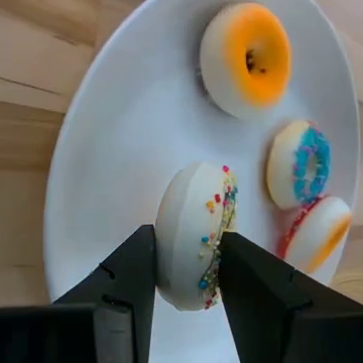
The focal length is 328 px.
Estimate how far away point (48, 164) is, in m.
0.112
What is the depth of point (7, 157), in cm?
10.4
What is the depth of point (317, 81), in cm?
17.5
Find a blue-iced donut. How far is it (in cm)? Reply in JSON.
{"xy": [299, 165], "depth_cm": 16.5}
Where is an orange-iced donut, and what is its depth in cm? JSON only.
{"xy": [244, 58], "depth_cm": 12.9}
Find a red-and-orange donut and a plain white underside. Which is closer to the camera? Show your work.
Red-and-orange donut: pixel (317, 234), depth ≈ 17.2 cm
Plain white underside: pixel (172, 228), depth ≈ 9.2 cm
Depths: 9.2 < 17.2
Closer: plain white underside
